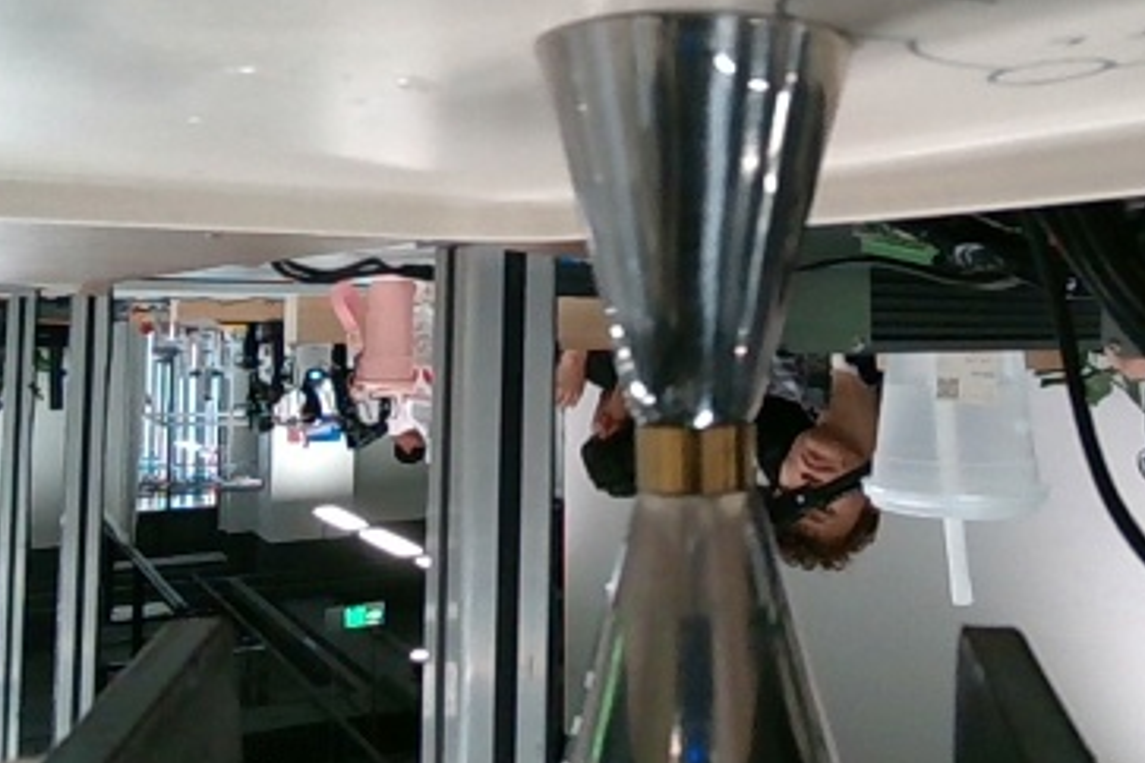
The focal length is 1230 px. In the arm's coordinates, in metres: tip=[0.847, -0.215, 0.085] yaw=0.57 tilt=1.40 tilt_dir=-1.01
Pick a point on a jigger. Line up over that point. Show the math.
Jigger: pixel (695, 253)
Going straight down, the gripper lands at: (592, 68)
Error right in the picture ~ 0.014 m
Error up in the picture ~ 0.022 m, after correcting for the viewing angle (in raw pixels, the point is below the landing spot)
Picture right, in the arm's axes = (cos(yaw), sin(yaw)) = (cos(0.57), sin(0.57)) = (0.842, 0.540)
Picture up, in the arm's axes = (-sin(yaw), cos(yaw)) = (-0.540, 0.842)
Move = error right * picture right + error up * picture up = 0.014 * (0.842, 0.540) + 0.022 * (-0.540, 0.842) = (0.000, 0.026) m
New position = tip + move = (0.847, -0.215) + (0.000, 0.026) = (0.847, -0.189) m
Distance to move = sqrt(0.000**2 + 0.026**2) = 0.026 m
Already lined up (within 0.02 m)? 0.026 >= 0.02, so no
